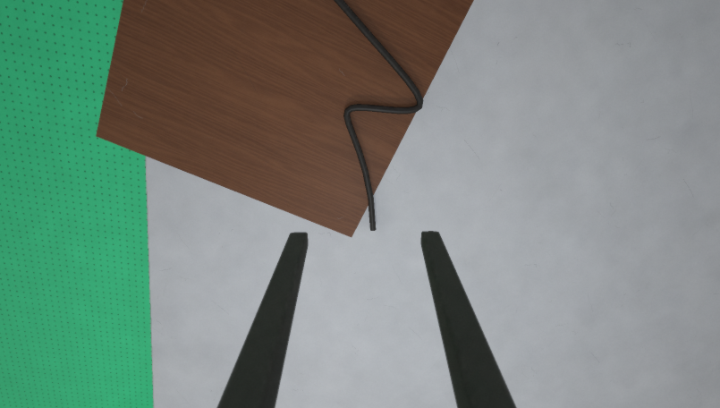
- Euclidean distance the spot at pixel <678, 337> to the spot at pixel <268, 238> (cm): 56
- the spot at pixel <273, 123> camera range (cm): 41
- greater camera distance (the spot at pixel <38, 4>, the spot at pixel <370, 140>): spot at pixel <38, 4>
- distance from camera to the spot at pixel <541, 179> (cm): 44
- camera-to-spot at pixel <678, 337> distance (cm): 54
